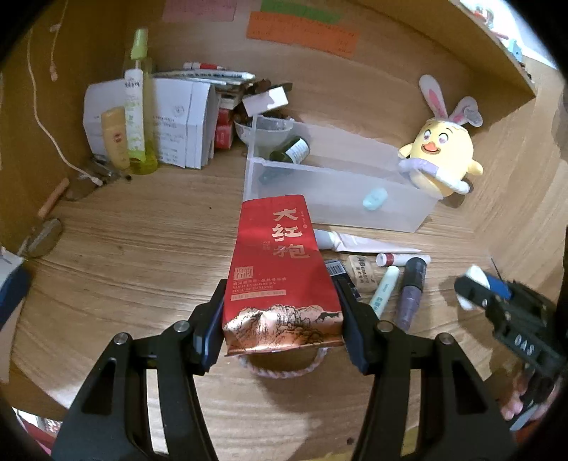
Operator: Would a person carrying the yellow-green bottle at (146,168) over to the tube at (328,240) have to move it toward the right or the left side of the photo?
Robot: right
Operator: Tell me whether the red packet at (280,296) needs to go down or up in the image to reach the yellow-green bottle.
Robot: up
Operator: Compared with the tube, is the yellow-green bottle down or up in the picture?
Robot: up
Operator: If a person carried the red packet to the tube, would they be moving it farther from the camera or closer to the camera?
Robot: farther
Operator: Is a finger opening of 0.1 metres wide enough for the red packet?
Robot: yes
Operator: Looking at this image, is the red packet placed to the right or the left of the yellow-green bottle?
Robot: right
